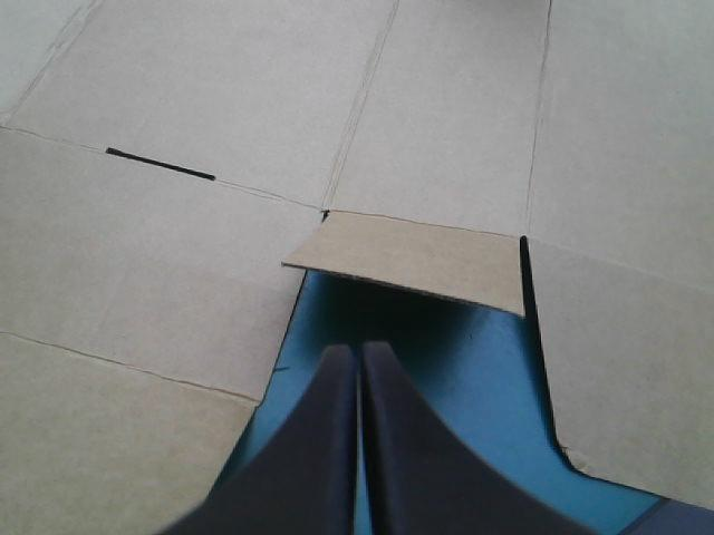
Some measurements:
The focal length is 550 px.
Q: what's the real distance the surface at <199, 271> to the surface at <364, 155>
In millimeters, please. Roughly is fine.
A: 108 millimetres
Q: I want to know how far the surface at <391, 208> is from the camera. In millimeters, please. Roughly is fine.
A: 287 millimetres
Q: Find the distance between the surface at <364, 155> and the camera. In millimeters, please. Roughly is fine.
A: 301 millimetres
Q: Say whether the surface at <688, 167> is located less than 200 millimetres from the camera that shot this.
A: no
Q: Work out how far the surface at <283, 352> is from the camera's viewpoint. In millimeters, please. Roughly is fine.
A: 246 millimetres
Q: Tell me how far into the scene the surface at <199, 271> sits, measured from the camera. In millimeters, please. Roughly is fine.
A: 260 millimetres
